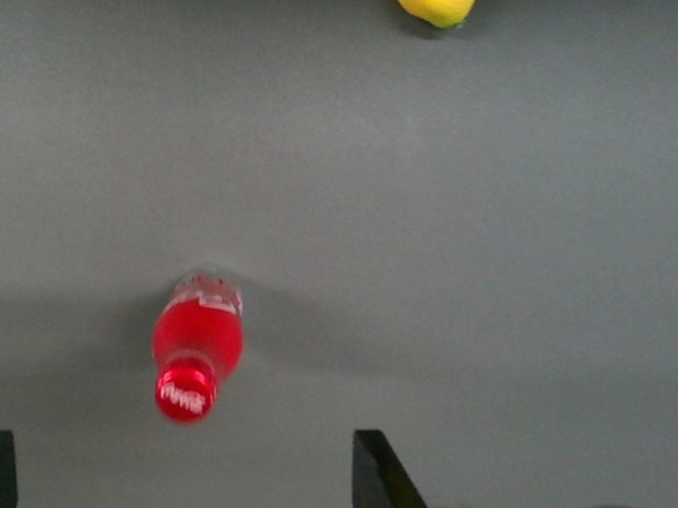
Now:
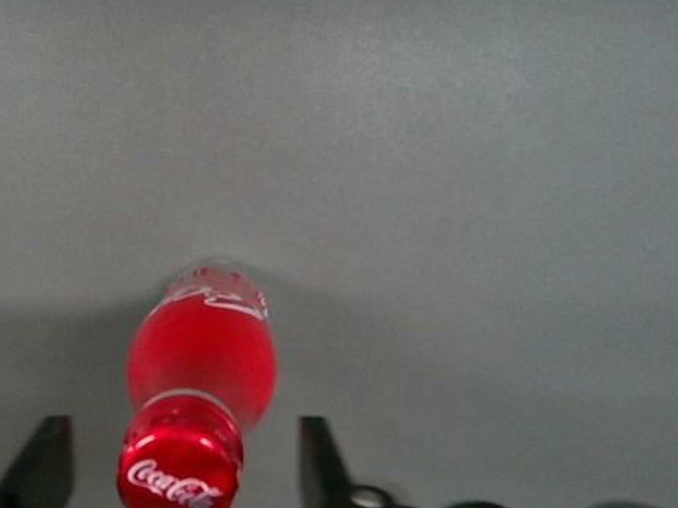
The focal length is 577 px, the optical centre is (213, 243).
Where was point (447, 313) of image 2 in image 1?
[369, 306]
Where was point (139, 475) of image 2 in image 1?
[166, 394]
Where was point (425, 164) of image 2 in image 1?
[354, 202]
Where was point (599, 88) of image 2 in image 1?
[476, 150]
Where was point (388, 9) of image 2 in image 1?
[329, 93]
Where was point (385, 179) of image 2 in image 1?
[326, 212]
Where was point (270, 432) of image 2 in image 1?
[244, 388]
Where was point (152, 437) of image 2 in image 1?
[170, 371]
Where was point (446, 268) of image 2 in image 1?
[368, 274]
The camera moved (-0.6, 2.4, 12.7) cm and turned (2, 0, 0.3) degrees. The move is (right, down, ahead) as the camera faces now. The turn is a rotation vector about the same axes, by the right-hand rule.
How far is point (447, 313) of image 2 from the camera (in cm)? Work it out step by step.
Match in image 1: (369, 306)
Lens distortion: small
Without the rotation = (369, 306) rotated by (-2, 0, -0.3) degrees = (370, 326)
Shift in x = 370 − 447 = -77 px
Pixels from centre = 370 − 213 = 157 px
Depth = (focal length × move right − pixels from centre × move ahead) ÷ shift = (577 × (-0.6) − 157 × 12.7) ÷ (-77) = (-346.2 − 1993.9) ÷ (-77) = -2340.1 ÷ (-77) = 30.4 cm
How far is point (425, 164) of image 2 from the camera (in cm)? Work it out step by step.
Match in image 1: (354, 202)
Lens distortion: small
Without the rotation = (354, 202) rotated by (-2, 0, -0.3) degrees = (354, 221)
Shift in x = 354 − 425 = -71 px
Pixels from centre = 354 − 213 = 141 px
Depth = (focal length × move right − pixels from centre × move ahead) ÷ shift = (577 × (-0.6) − 141 × 12.7) ÷ (-71) = (-346.2 − 1790.7) ÷ (-71) = -2136.9 ÷ (-71) = 30.1 cm
